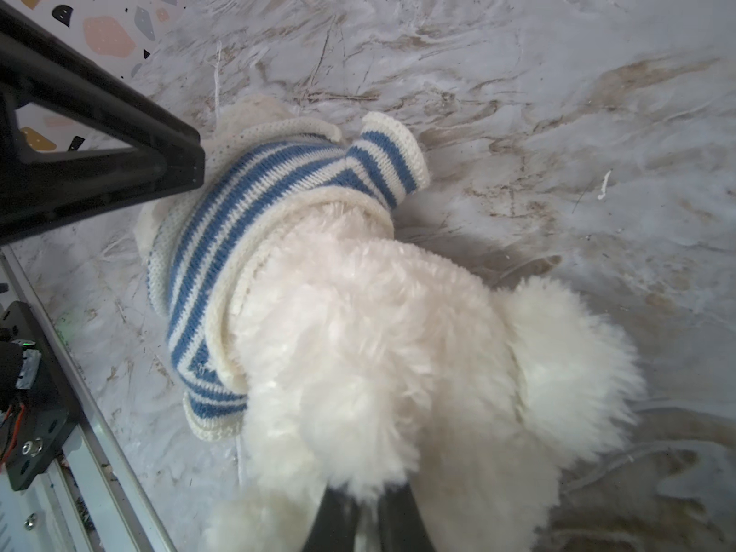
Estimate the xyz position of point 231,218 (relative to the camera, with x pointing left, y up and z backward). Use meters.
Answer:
(0.059, 0.023, -0.134)

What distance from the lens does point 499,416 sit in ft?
0.292

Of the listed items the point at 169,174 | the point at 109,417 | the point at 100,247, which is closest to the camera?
the point at 169,174

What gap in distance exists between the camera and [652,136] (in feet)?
0.576

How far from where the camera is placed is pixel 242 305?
120 mm

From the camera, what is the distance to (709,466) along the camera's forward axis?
0.417 ft

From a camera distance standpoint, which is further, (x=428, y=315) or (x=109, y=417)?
(x=109, y=417)

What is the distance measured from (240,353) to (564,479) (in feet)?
0.491

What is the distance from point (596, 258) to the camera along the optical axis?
0.543 ft

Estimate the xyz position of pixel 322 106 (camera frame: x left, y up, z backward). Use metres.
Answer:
(0.042, 0.147, -0.285)

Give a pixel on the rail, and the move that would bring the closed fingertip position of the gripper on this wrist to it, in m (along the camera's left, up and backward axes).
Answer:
(79, 434), offset (0.236, -0.073, -0.162)

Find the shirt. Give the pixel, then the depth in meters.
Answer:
[219, 229], 0.135 meters

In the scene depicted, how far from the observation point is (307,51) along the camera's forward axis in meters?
0.323

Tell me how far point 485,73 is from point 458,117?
0.040 metres

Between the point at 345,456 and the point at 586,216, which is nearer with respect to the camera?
the point at 345,456

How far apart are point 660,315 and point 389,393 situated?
0.497 ft

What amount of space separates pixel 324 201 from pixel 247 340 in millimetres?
60

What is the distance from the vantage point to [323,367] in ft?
0.280

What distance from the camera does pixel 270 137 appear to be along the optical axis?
0.158 meters
